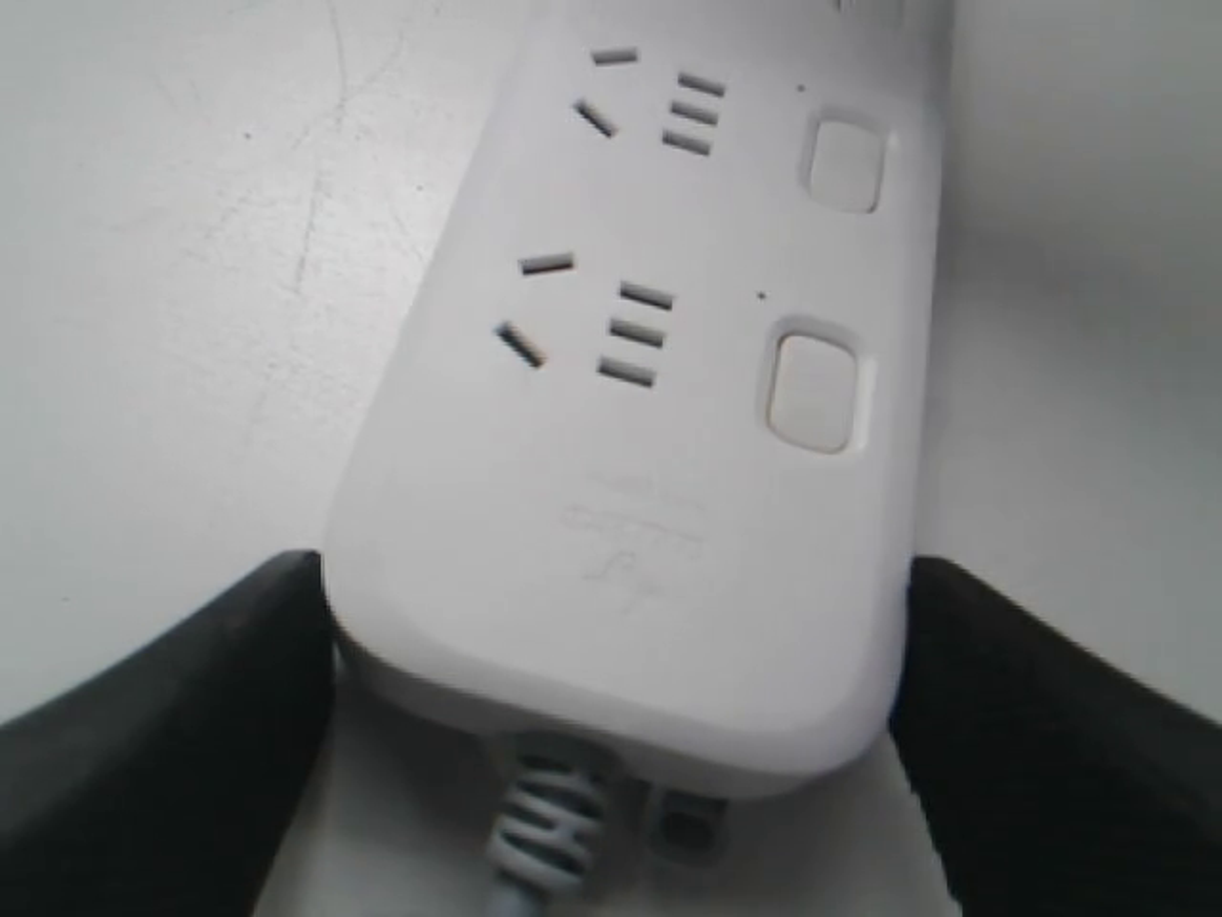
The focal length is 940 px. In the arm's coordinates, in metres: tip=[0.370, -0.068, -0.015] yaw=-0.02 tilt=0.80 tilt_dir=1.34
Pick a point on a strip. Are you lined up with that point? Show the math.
Strip: at (650, 461)
Going straight down, the gripper lands at: (620, 666)
Error right in the image ≈ -0.002 m
Error up in the image ≈ 0.019 m
Image right, in the arm's axes = (cos(yaw), sin(yaw)) = (cos(-0.02), sin(-0.02)) = (1.000, -0.020)
Image up, in the arm's axes = (-sin(yaw), cos(yaw)) = (0.020, 1.000)
Move = error right * image right + error up * image up = -0.002 * (1.000, -0.020) + 0.019 * (0.020, 1.000) = (-0.002, 0.019) m
Target = tip + move = (0.370, -0.068) + (-0.002, 0.019) = (0.368, -0.049) m
Distance to move = sqrt((-0.002)^2 + 0.019^2) = 0.019 m
Lined up (within 0.02 m)? 0.019 < 0.02, so yes
